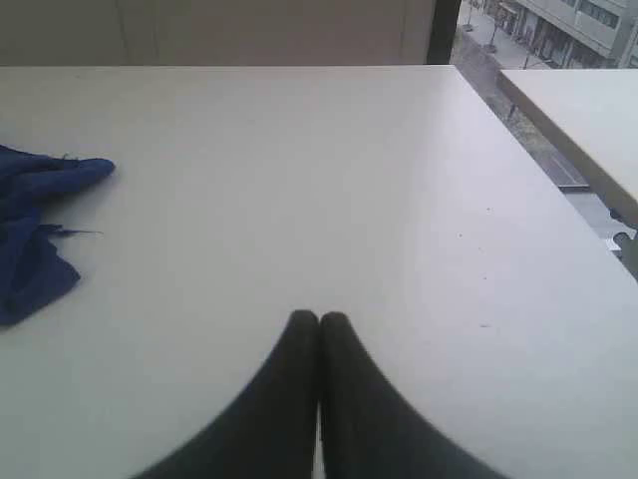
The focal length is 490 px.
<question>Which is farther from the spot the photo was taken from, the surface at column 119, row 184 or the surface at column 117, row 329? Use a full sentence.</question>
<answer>Comparing the surface at column 119, row 184 with the surface at column 117, row 329, the object at greater depth is the surface at column 119, row 184.</answer>
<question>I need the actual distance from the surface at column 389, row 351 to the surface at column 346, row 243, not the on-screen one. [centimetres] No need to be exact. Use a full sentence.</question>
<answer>The distance from the surface at column 389, row 351 to the surface at column 346, row 243 is 11cm.</answer>
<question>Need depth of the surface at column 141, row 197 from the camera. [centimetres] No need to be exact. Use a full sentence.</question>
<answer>The surface at column 141, row 197 lies at roughly 43cm from the camera.</answer>
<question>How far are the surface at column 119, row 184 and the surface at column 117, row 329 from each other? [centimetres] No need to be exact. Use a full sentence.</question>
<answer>distance from the surface at column 119, row 184 to the surface at column 117, row 329 is roughly 18cm</answer>
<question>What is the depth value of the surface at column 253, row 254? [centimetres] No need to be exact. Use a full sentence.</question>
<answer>Looking through the camera, the surface at column 253, row 254 is about 37cm away.</answer>
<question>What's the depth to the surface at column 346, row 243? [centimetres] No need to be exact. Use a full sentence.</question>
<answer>Looking through the camera, the surface at column 346, row 243 is about 38cm away.</answer>
